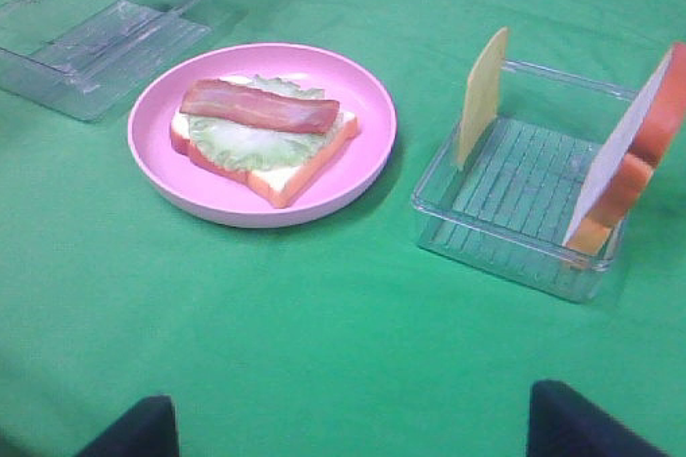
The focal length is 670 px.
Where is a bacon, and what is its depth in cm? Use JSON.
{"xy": [219, 99], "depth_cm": 52.7}
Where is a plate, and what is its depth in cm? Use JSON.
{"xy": [213, 197], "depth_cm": 49.6}
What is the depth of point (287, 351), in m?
0.41
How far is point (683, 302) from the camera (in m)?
0.44
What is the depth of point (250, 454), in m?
0.37
